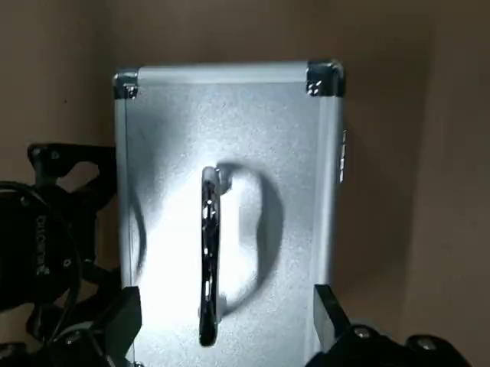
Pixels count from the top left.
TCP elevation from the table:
0.20 m
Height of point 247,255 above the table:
0.15 m
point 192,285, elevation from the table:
0.16 m
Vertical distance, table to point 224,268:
0.16 m
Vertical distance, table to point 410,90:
0.00 m
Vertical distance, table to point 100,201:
0.14 m
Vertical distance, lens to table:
0.34 m
